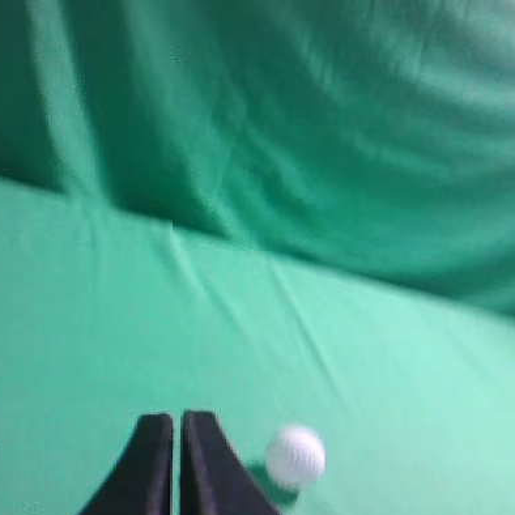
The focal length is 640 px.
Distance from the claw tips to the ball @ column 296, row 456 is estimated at 32.6 centimetres.
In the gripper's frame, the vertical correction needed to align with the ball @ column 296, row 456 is 18.2 centimetres down.
